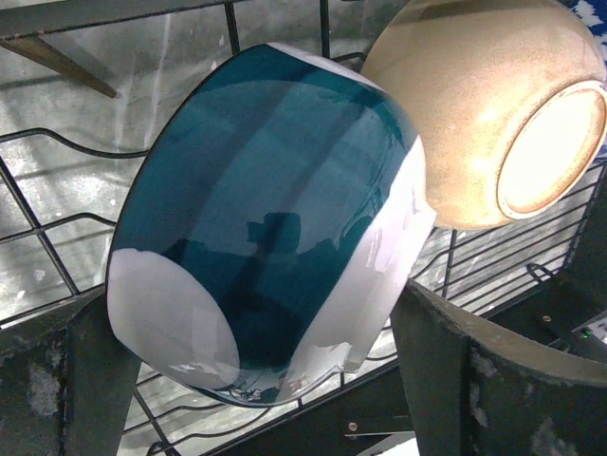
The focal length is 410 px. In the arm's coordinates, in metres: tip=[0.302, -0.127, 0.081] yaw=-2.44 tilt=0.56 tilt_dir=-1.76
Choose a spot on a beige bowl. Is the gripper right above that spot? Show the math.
Beige bowl: at (487, 66)
Going straight down, the gripper lands at: (212, 195)
Gap right in the image ≈ 0.080 m
Gap up in the image ≈ 0.068 m
Image right, in the arm's axes = (cos(yaw), sin(yaw)) = (cos(-2.44), sin(-2.44)) = (-0.764, -0.645)
Image up, in the arm's axes = (-sin(yaw), cos(yaw)) = (0.645, -0.764)
Move = gap right × image right + gap up × image up = 0.080 × (-0.764, -0.645) + 0.068 × (0.645, -0.764) = (-0.017, -0.104) m
Target = tip + move = (0.302, -0.127) + (-0.017, -0.104) = (0.285, -0.231) m
Length of the move = √((-0.017)² + (-0.104)²) = 0.105 m
Lined up (within 0.02 m)? 0.105 ≥ 0.02, so no
